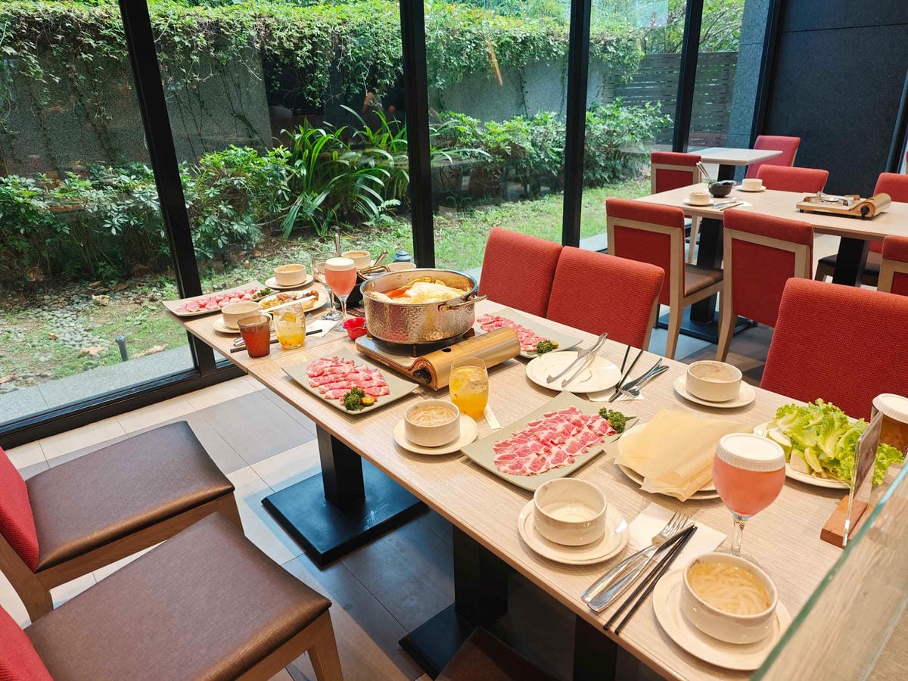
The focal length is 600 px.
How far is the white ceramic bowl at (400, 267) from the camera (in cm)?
199.0
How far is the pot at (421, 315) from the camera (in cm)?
144.2
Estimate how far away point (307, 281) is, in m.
2.031
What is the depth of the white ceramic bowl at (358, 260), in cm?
214.8
